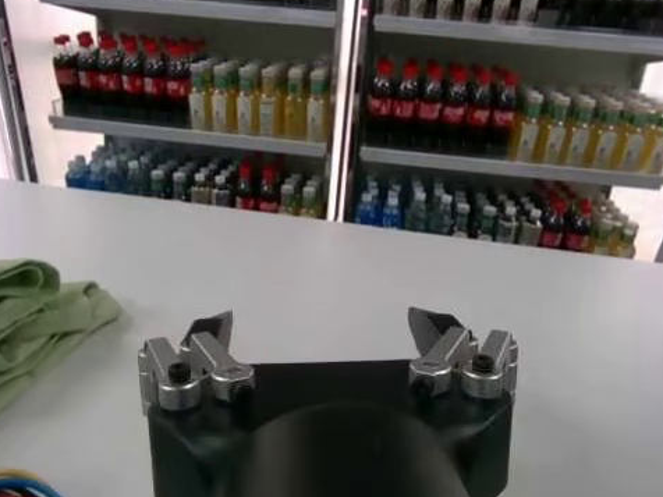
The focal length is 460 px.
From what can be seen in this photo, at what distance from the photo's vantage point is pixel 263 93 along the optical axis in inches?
53.52

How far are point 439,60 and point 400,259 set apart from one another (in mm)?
1200

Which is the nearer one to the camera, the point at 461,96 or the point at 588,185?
the point at 461,96

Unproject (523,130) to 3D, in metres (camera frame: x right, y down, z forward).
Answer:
(0.541, -0.334, 1.302)

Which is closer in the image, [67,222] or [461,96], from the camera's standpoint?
[67,222]

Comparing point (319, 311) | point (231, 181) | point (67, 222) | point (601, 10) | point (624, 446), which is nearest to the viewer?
point (624, 446)

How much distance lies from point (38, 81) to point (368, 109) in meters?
1.749

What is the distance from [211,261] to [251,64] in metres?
1.070

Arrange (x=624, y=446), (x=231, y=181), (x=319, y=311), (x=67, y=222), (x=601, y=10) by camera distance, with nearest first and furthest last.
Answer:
(x=624, y=446)
(x=319, y=311)
(x=67, y=222)
(x=601, y=10)
(x=231, y=181)

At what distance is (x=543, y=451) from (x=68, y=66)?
5.257ft

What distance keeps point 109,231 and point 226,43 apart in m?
1.269

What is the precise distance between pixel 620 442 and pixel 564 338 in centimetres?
11.9

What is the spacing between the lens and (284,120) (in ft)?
4.573

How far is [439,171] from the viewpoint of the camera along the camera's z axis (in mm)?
1600

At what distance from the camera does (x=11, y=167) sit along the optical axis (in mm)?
2268

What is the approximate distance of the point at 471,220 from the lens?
57.39 inches

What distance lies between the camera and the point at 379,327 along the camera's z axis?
1.369 ft

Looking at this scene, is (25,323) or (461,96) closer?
(25,323)

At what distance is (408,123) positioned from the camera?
4.434ft

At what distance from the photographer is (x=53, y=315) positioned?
359 mm

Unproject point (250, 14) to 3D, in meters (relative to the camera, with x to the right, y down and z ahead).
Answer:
(-0.227, -0.651, 1.285)

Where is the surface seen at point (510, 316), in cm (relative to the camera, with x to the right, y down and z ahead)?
(17.5, 6.7, 45.1)

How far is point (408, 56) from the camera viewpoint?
4.961ft
